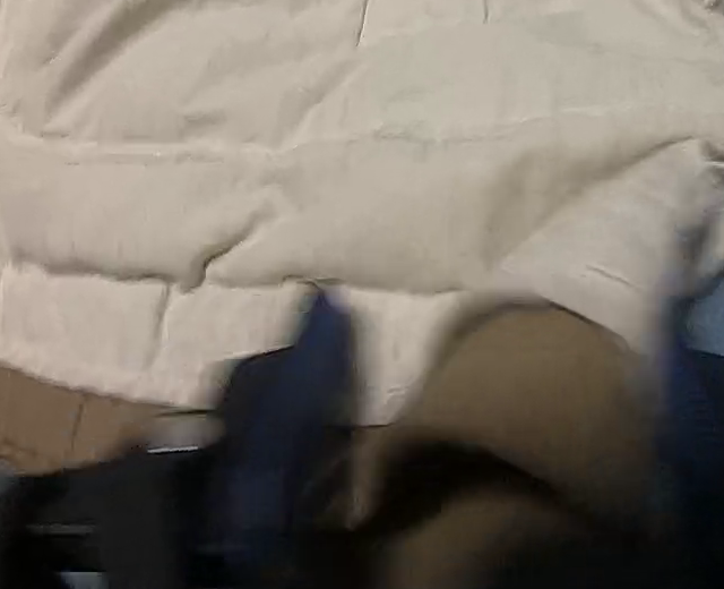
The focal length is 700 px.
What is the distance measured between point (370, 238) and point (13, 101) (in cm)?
13.9

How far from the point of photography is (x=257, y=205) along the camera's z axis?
167mm

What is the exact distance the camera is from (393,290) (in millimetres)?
153

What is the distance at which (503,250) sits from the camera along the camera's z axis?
0.146 metres

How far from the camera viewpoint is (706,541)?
66mm

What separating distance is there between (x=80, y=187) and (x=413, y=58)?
10.1cm

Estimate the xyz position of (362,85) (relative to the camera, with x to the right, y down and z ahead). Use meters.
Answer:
(0.000, -0.052, 0.171)

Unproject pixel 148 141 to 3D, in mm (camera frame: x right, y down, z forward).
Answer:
(-60, -40, 186)

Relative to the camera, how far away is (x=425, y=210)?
15.3 cm

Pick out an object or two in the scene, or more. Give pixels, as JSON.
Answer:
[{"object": "tan hem", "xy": [519, 387]}]

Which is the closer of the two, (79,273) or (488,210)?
(488,210)

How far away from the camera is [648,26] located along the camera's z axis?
0.144 m

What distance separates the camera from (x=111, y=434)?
17.2 cm

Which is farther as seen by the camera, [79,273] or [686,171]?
[79,273]

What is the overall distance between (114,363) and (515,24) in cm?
13.4

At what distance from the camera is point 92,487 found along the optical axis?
8.1 centimetres

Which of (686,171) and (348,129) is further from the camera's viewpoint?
(348,129)

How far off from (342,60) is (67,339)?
0.107m
